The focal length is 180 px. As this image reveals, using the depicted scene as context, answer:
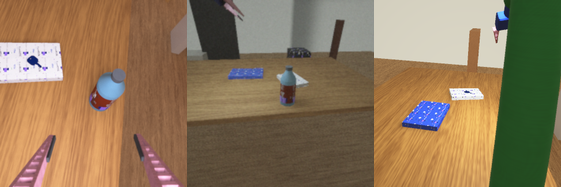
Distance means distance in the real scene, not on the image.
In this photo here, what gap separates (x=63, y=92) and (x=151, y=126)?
3.875 ft

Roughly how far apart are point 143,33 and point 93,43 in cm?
145.5

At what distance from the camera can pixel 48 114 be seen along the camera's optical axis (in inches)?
19.36

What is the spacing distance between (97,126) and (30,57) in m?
0.281

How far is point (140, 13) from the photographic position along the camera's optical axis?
1.983 meters

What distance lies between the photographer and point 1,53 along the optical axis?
19.92 inches

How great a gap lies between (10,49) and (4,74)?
8.0 centimetres

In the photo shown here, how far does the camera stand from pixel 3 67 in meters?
0.492

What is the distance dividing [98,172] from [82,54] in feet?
1.193

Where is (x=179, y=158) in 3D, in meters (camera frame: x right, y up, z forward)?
(0.711, -0.538, 1.456)

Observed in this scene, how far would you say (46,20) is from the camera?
23.92 inches

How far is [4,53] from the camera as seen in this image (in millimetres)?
507

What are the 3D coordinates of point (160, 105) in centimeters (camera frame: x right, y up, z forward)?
(61.4, -10.8, 160.4)

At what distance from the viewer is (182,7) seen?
7.158 feet

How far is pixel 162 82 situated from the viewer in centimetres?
170.1

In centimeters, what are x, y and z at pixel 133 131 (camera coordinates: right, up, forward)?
(33.3, -31.7, 145.7)

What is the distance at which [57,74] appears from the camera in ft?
1.700
